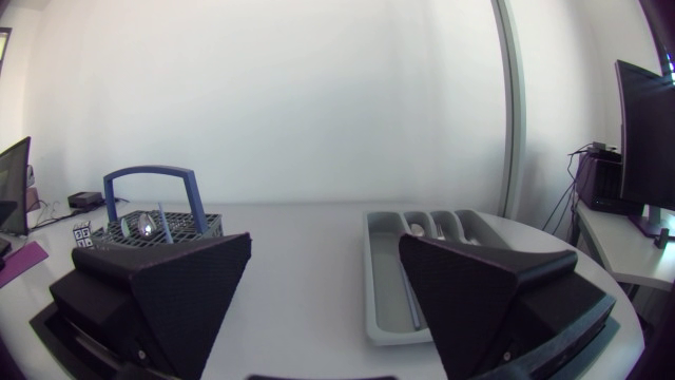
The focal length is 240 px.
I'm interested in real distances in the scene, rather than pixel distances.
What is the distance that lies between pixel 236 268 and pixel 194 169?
0.860 metres

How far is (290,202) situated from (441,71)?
2.334ft

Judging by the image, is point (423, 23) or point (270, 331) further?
point (423, 23)

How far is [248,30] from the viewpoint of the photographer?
69.8 cm

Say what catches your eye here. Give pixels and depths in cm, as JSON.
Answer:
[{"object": "tray", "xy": [385, 277], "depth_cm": 38.2}, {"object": "basket", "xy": [158, 229], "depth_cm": 29.9}]

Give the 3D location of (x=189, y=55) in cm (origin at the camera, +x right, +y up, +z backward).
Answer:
(-52.5, 46.4, -71.3)

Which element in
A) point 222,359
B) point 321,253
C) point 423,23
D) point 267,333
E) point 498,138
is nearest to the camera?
point 222,359

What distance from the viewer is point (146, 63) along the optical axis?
71.1 centimetres

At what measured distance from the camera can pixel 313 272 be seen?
1.340 ft

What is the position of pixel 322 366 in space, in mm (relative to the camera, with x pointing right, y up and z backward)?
(-6, -213, -209)

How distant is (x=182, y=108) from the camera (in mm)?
755

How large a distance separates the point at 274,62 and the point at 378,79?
1.148 ft

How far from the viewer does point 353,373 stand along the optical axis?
0.198 metres

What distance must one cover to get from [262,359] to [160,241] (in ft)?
0.669

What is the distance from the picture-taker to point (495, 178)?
802 mm

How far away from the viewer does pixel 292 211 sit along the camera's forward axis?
73.3 cm

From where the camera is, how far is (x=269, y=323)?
0.279m

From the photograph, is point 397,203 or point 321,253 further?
point 397,203
